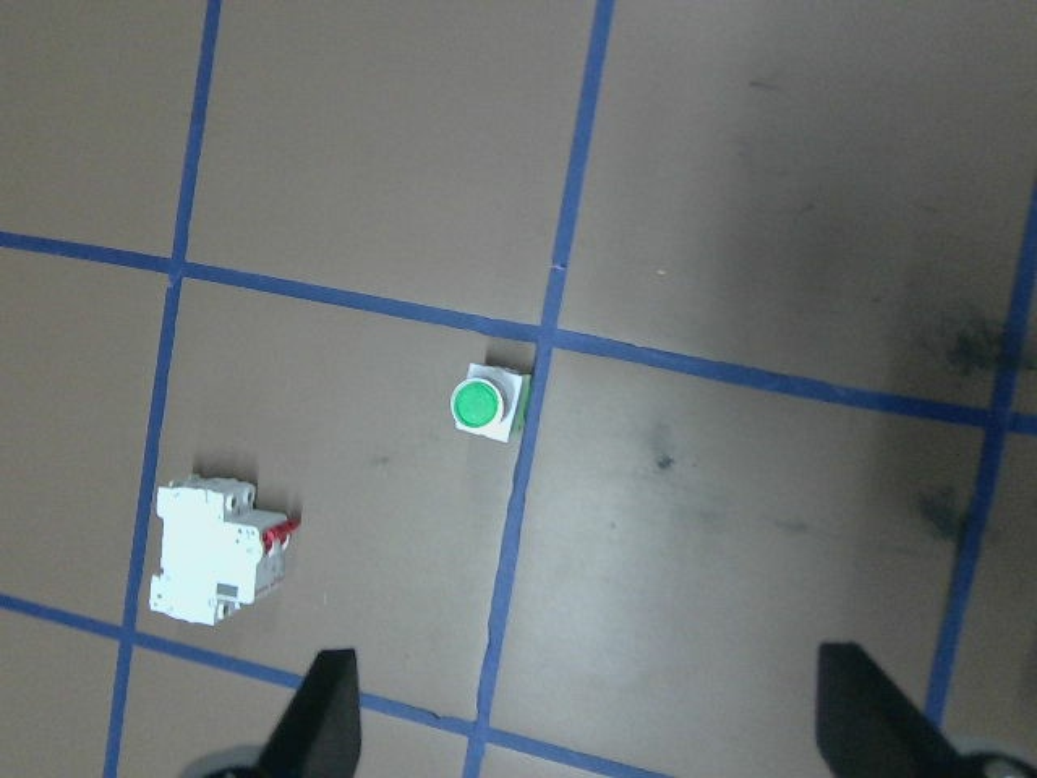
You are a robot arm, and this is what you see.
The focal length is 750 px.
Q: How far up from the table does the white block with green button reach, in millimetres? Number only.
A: 62
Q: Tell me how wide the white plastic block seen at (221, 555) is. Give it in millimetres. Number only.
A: 68
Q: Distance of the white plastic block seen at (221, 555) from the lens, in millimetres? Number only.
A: 429
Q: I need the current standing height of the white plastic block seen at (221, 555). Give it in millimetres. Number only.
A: 38
